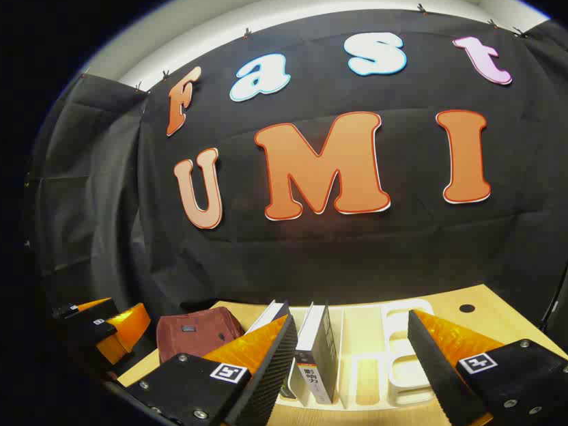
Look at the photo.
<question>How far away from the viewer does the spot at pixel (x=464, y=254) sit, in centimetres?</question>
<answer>Approx. 50.2 centimetres</answer>
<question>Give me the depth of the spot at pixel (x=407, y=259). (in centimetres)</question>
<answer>Approx. 56.5 centimetres</answer>
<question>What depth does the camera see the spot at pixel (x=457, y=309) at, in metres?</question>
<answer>Approx. 0.469 metres</answer>
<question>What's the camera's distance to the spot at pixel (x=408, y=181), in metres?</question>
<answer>Approx. 0.512 metres</answer>
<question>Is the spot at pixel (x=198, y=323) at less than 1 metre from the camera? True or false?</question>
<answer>True</answer>
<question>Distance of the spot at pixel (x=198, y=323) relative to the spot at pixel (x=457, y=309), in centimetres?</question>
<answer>Approx. 80.2 centimetres</answer>
